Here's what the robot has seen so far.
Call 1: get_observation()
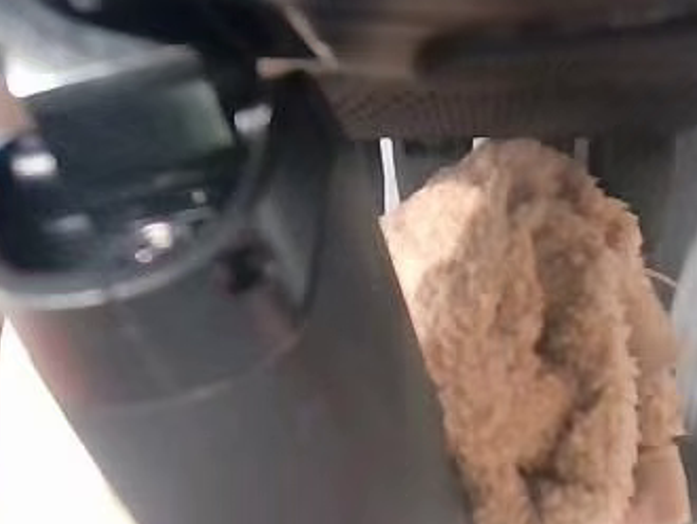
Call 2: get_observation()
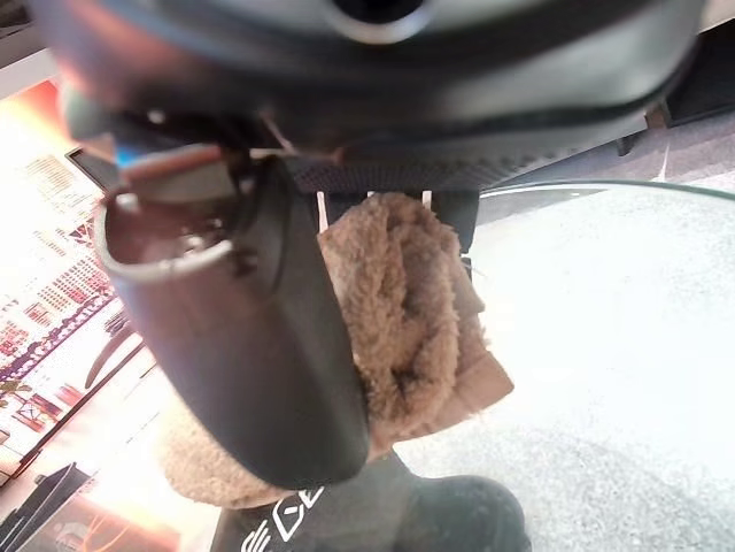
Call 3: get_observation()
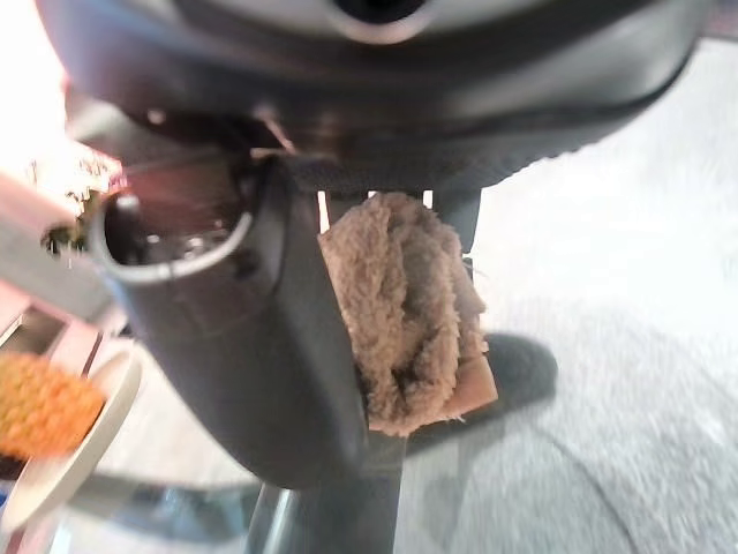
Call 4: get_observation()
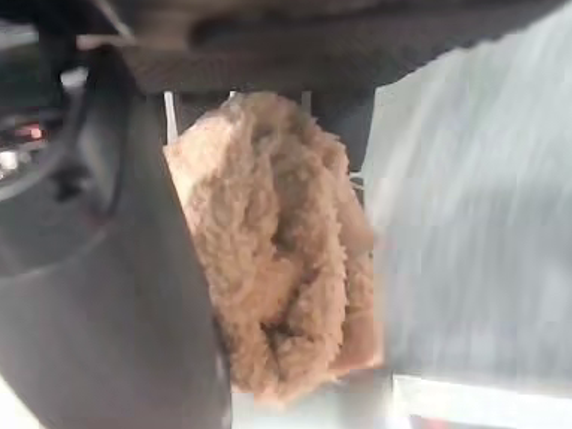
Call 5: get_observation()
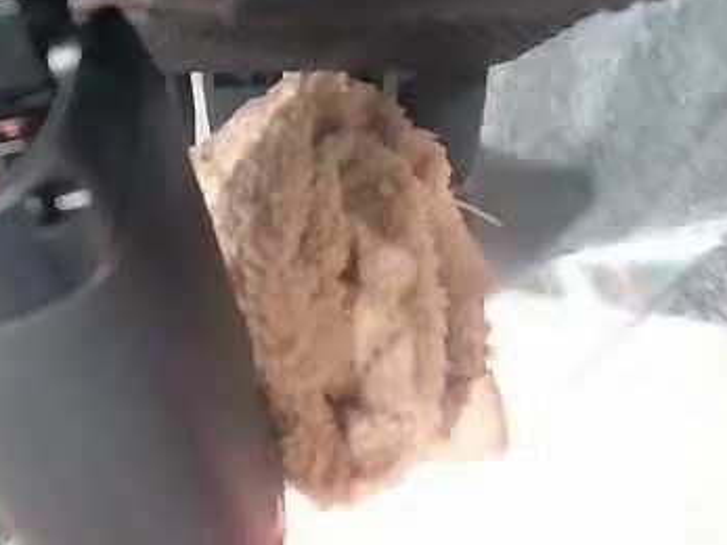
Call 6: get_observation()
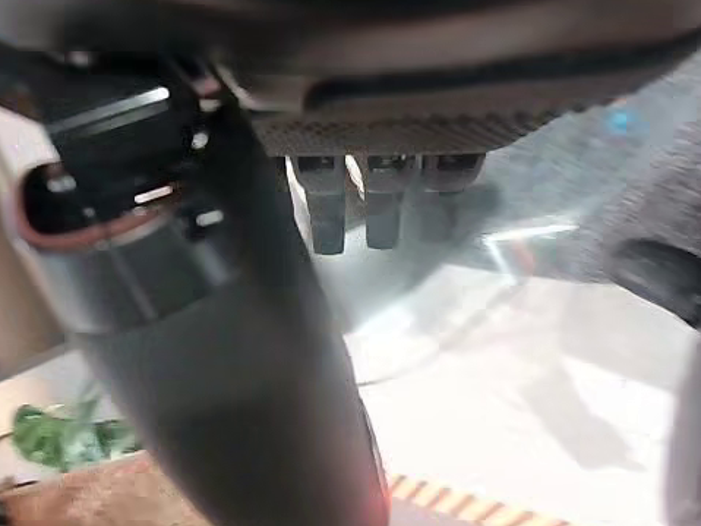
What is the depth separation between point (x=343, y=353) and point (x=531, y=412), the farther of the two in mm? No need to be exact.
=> 736
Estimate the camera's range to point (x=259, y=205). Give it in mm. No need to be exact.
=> 68
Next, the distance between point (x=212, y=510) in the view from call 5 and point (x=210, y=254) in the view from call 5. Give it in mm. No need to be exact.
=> 35
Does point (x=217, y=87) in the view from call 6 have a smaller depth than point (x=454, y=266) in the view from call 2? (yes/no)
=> yes
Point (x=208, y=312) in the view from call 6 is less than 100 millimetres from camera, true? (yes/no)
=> yes
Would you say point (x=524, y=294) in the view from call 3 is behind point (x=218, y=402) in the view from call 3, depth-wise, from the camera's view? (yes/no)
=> yes
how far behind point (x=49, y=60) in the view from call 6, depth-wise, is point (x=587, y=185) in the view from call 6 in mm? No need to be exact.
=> 528
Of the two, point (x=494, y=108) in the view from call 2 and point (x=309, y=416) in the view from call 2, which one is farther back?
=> point (x=309, y=416) in the view from call 2
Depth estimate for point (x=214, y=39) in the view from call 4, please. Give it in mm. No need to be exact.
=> 61
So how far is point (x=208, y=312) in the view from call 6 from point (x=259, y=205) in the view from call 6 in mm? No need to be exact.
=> 18
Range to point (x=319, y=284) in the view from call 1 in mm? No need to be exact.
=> 65
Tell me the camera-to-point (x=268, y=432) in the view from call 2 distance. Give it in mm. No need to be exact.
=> 80
